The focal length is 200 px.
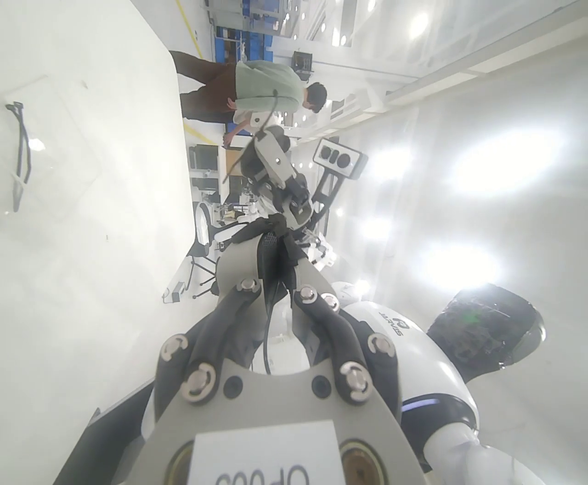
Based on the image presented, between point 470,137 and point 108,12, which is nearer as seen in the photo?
point 108,12

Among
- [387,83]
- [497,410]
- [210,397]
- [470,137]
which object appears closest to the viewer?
[210,397]

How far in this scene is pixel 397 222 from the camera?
4397 millimetres

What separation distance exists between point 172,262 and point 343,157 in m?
0.541

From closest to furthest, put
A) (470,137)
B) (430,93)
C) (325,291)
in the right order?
(325,291) → (470,137) → (430,93)

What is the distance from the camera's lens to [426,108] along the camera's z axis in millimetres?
3831

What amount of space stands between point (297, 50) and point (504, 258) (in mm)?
5293

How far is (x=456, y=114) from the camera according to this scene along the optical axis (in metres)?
3.400

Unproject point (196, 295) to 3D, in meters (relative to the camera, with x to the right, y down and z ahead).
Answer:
(-1.453, 0.918, 3.454)

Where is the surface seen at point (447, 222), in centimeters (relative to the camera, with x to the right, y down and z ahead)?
(287.0, -32.5, 356.7)

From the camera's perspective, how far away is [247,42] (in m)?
4.379

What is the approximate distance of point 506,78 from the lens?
2835 mm

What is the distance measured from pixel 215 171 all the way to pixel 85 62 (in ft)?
6.460

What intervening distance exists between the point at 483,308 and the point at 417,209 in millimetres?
4197

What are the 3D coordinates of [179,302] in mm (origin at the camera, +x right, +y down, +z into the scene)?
(-1364, 819, 2698)

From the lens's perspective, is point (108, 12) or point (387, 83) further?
point (387, 83)

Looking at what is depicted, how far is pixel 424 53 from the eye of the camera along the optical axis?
3667 mm

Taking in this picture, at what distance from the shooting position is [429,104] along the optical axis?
12.426 feet

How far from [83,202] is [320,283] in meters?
0.340

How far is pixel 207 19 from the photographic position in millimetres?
4021

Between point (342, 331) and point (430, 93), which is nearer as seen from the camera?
point (342, 331)

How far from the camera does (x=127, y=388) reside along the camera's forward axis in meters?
1.614

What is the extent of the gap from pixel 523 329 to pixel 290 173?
0.630 metres
